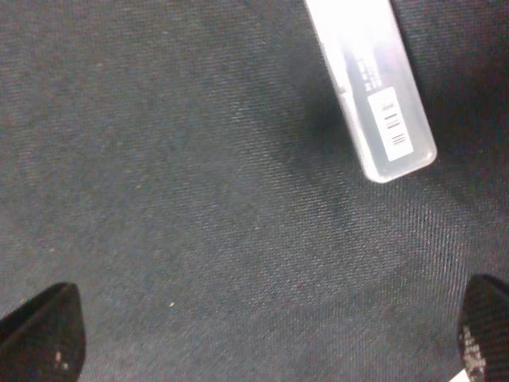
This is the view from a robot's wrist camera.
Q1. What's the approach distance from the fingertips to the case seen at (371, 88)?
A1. about 13.3 cm

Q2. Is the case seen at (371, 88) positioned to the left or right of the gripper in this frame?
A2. right

